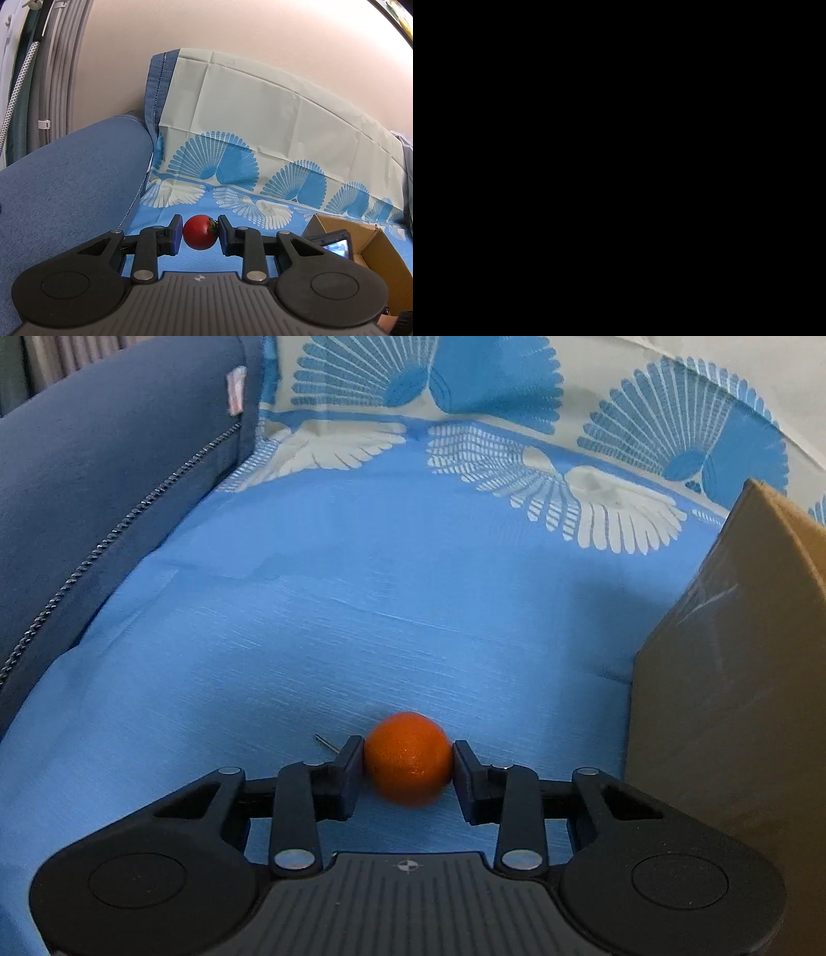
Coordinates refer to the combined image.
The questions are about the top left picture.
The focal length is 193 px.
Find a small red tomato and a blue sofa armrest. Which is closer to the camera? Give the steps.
Small red tomato: pixel (199, 232), depth: about 13.3 cm
Blue sofa armrest: pixel (69, 181), depth: about 21.5 cm
Compare the depths: 13.3 < 21.5
Closer: small red tomato
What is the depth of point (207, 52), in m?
0.501
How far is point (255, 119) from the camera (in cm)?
53.7
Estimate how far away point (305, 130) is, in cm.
54.8
